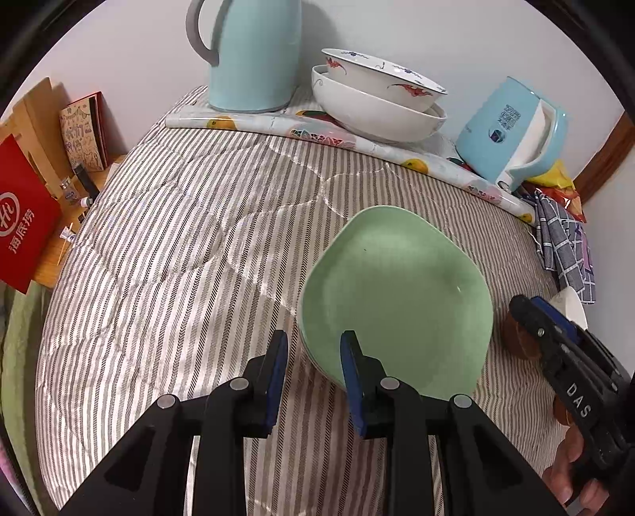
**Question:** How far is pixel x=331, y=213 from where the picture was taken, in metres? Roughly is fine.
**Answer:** Roughly 0.22m from the viewpoint.

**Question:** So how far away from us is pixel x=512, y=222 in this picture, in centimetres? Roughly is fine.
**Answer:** Maybe 30cm.

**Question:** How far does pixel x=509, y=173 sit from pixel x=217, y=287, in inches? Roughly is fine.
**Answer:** Just about 17in.

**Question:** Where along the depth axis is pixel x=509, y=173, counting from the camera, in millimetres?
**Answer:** About 266mm from the camera.

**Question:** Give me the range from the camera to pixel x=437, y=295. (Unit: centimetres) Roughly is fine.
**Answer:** Estimated at 17cm.

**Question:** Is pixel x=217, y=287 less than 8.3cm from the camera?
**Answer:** No

